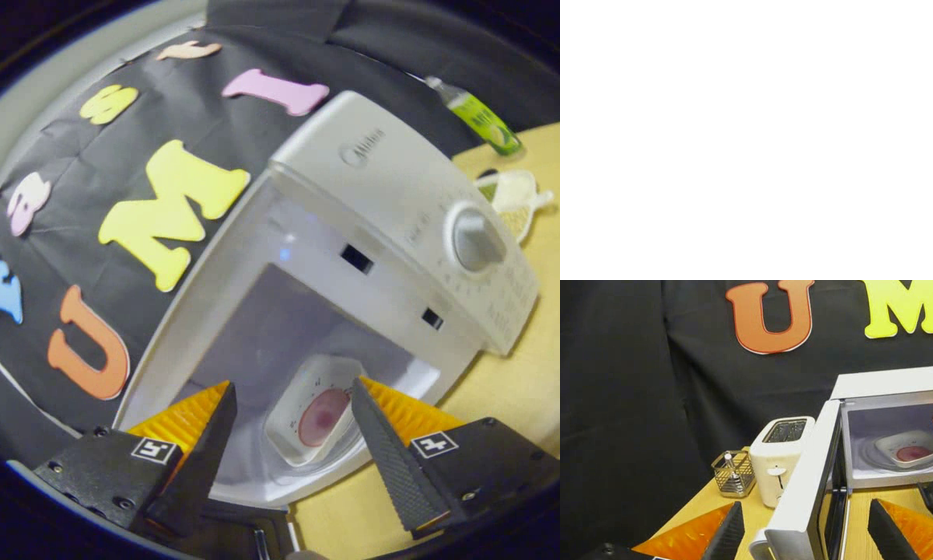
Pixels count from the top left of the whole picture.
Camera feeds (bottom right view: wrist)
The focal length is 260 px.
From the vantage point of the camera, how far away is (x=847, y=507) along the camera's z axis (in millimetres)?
437

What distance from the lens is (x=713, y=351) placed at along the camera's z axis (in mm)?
858

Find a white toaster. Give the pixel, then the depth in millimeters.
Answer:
[779,457], 457 millimeters

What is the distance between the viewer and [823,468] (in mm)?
220

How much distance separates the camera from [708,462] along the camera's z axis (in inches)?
40.09

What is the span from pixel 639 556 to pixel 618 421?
78.6 cm

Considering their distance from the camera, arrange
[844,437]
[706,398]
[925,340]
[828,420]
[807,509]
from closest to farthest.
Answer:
1. [807,509]
2. [828,420]
3. [844,437]
4. [925,340]
5. [706,398]

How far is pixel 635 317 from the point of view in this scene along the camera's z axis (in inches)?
29.99

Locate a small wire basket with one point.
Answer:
[733,473]

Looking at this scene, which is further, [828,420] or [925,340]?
[925,340]

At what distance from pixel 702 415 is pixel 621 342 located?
0.419 m

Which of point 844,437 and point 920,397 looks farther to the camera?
point 844,437

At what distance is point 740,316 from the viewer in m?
0.802

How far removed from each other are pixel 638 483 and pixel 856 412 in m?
0.753

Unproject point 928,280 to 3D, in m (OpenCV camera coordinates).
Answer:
(0.561, -0.515, 0.553)

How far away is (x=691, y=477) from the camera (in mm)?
967

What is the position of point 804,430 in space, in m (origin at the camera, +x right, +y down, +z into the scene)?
(0.119, 0.025, 0.515)

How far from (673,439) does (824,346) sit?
0.635 metres

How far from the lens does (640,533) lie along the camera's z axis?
2.694 ft
